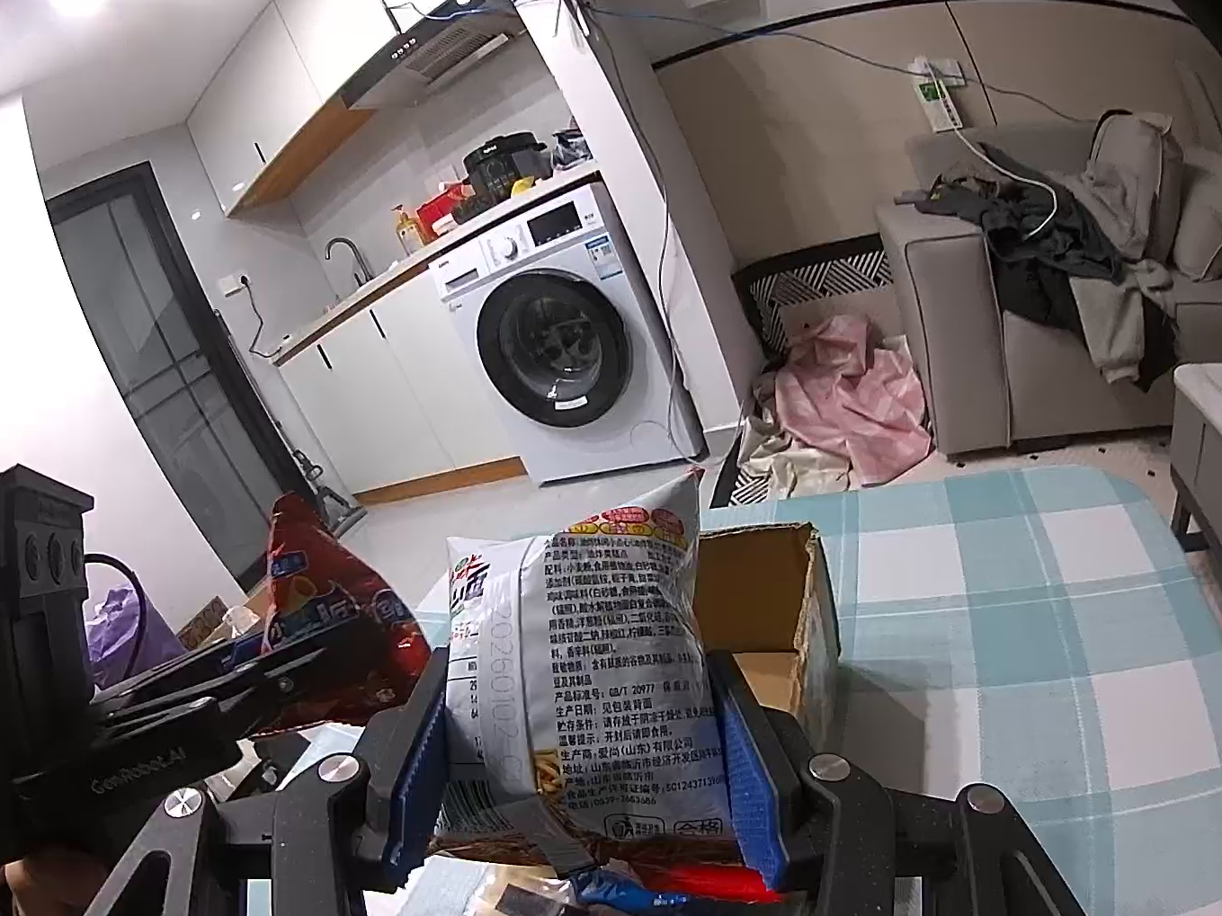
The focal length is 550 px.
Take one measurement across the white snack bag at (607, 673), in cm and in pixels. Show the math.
Physical size ≈ 5.1 cm
Opposite edges: (447, 688), (703, 665)
Apparent size = √((703 - 447)² + (688 - 665)²) = 257 px
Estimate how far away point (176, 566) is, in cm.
145.7
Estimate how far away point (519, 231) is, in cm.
160.2
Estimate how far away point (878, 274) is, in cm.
167.9
